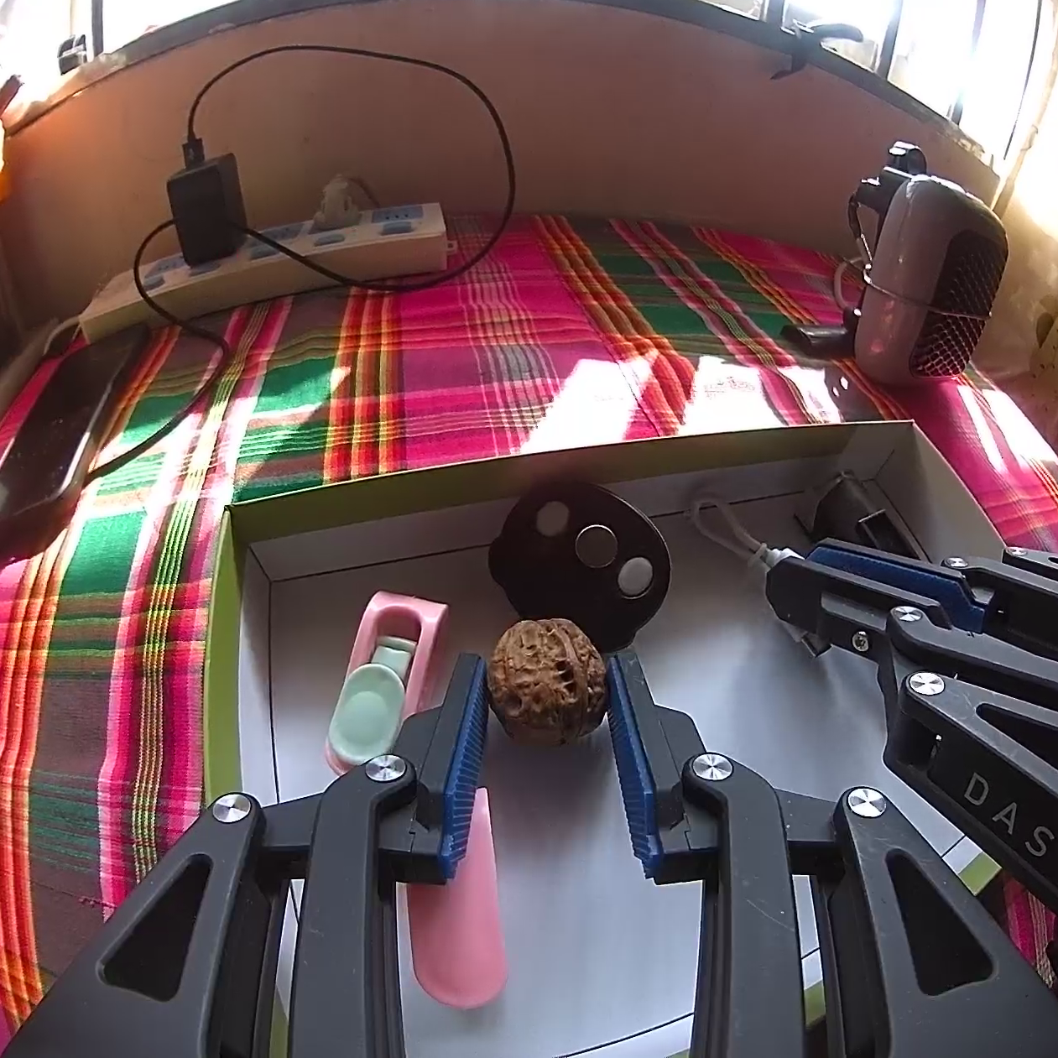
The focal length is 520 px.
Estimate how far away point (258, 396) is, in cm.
19.4
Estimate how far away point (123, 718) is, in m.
0.108
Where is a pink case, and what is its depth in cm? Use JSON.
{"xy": [459, 957], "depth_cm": 6.9}
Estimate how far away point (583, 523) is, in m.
0.131
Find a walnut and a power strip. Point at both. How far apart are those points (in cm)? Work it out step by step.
Walnut: pixel (547, 677), depth: about 10.6 cm
Power strip: pixel (393, 242), depth: about 25.0 cm
Difference in the image plane: about 21.5 cm
Depth difference = 25.0 - 10.6 = 14.4 cm
Distance = sqrt(difference in the image plane^2 + depth difference^2) = sqrt(21.5^2 + 14.4^2) = 25.9 cm
